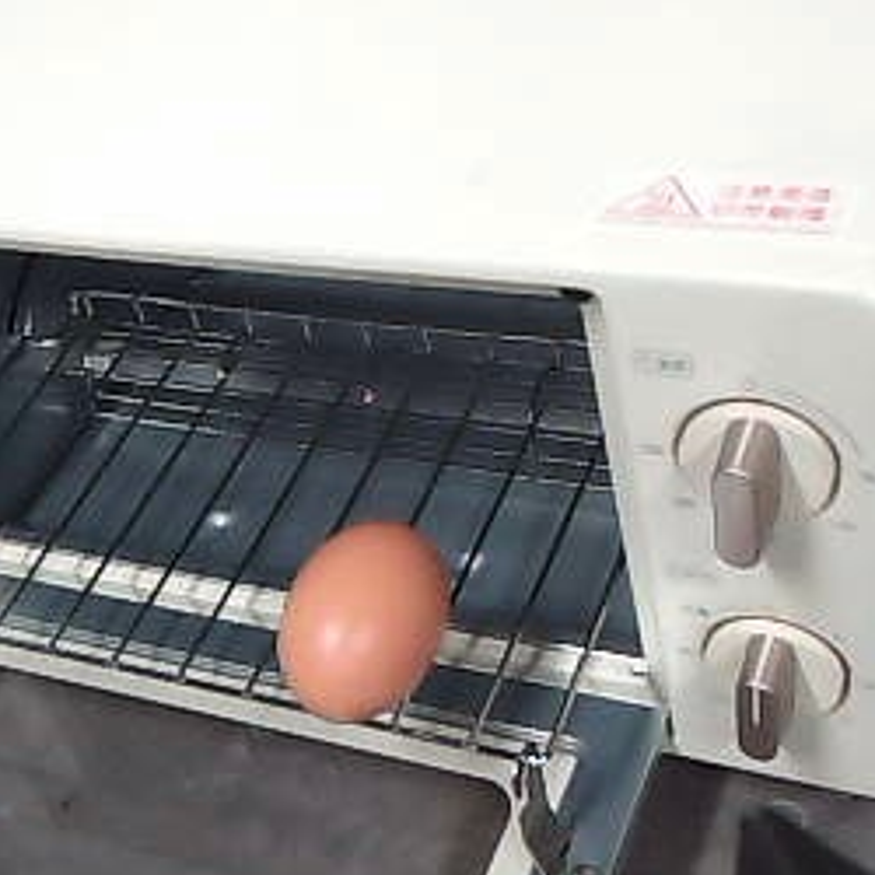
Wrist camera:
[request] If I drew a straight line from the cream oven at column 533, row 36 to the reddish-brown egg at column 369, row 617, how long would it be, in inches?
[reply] 6.2
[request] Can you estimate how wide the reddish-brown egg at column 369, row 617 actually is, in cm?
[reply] 4.3
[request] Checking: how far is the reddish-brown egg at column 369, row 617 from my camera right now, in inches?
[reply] 16.6
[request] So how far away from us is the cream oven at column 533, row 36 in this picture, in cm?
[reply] 40.5
